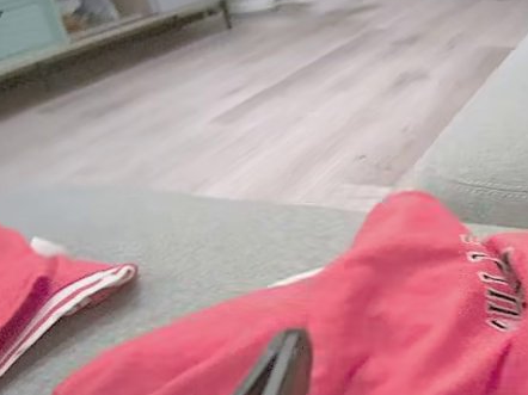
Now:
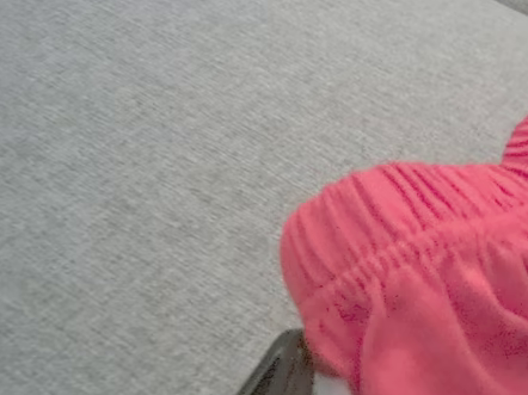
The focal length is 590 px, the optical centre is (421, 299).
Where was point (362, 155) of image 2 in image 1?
out of view
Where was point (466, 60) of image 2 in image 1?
hidden
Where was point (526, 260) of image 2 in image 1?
out of view
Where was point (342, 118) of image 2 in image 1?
hidden
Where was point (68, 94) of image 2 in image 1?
out of view
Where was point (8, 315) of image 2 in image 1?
out of view
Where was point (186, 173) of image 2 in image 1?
out of view
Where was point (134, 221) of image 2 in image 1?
out of view
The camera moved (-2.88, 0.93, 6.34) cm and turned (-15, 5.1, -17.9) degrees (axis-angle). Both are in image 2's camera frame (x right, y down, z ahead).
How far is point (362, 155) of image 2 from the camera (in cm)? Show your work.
Match in image 1: out of view, so can't triangulate
Estimated depth ~ 17.5 cm
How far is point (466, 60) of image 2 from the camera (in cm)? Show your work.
Match in image 1: hidden, so can't triangulate
Estimated depth ~ 22.9 cm
